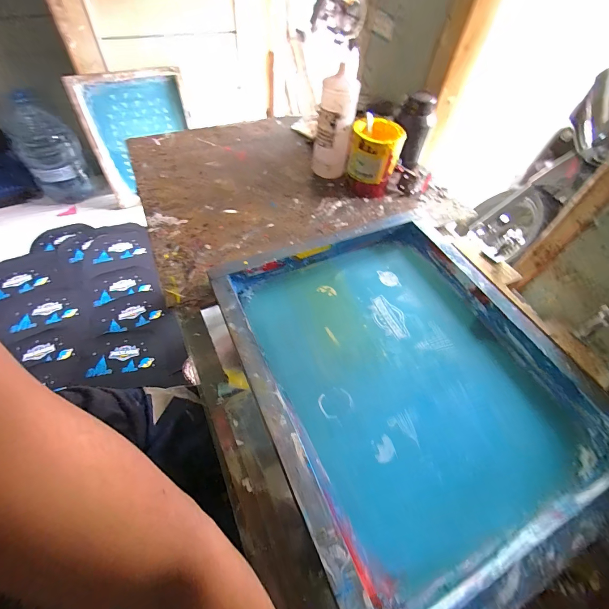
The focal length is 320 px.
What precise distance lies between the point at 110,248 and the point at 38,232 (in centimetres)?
39.2

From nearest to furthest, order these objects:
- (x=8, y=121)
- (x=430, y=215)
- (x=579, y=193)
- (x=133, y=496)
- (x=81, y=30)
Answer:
(x=133, y=496) < (x=579, y=193) < (x=430, y=215) < (x=81, y=30) < (x=8, y=121)

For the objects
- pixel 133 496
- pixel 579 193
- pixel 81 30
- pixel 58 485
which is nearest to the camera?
pixel 58 485

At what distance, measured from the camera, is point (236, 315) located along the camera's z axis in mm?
502

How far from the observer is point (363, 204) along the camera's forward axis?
0.75 metres

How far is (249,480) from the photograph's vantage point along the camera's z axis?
0.40 meters

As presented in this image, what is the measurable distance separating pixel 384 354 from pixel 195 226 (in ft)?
1.50

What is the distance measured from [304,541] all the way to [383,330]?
0.32 m

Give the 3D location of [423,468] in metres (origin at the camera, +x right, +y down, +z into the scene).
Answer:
(0.156, 0.215, 0.420)

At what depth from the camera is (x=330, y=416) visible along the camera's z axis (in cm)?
45.6

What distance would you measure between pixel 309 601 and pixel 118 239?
1.57 metres

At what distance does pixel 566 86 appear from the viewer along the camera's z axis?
1118 millimetres

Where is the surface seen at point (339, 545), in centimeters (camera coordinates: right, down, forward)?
(3.7, 25.3, 33.8)

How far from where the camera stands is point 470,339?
0.56m

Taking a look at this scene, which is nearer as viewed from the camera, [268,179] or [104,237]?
[268,179]

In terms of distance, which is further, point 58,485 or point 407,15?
point 407,15

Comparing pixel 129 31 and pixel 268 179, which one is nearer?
pixel 268 179

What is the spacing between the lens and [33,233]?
4.987 feet

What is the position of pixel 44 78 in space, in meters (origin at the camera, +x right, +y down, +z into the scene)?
(-1.094, -0.953, 1.344)

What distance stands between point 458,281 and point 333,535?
0.47 m

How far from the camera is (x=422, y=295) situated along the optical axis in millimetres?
600

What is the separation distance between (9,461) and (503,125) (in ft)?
5.50

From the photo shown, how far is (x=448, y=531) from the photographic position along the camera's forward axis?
38.1cm
